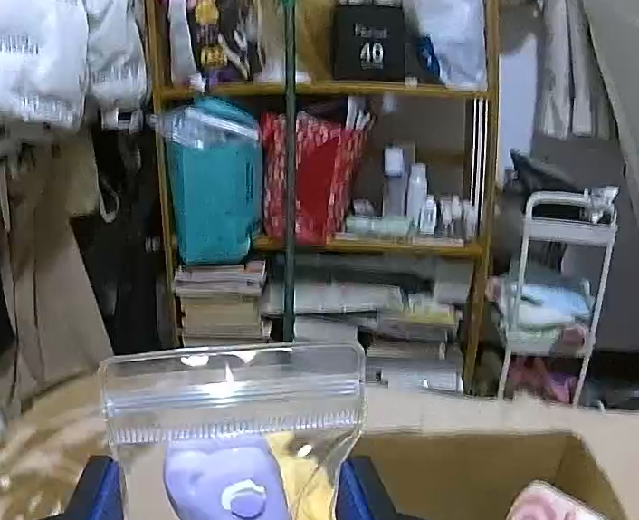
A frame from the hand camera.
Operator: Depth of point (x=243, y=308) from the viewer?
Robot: ~46.7in
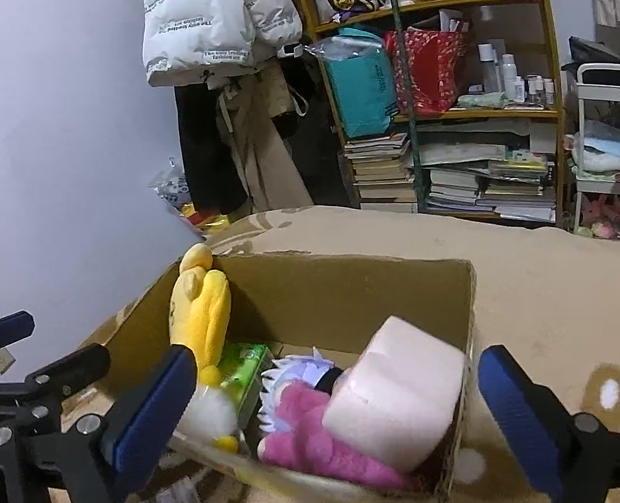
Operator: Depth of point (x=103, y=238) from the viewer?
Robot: ~43.9in
